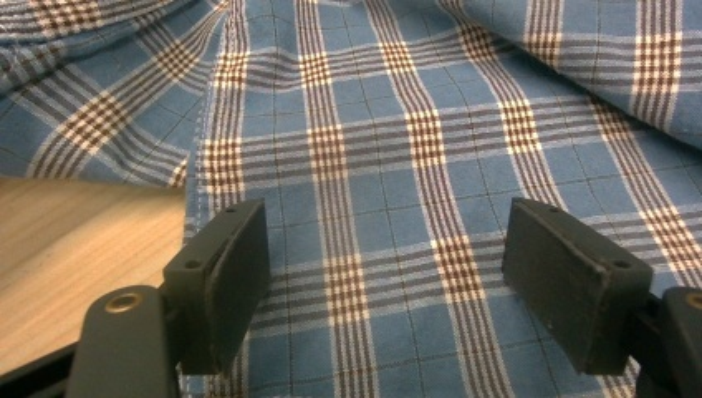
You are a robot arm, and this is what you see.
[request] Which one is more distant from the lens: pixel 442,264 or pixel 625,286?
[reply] Pixel 442,264
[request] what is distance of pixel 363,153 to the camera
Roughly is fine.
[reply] 0.15 meters
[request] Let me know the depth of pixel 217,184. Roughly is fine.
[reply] 0.14 meters
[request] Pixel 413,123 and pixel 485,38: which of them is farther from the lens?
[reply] Pixel 485,38
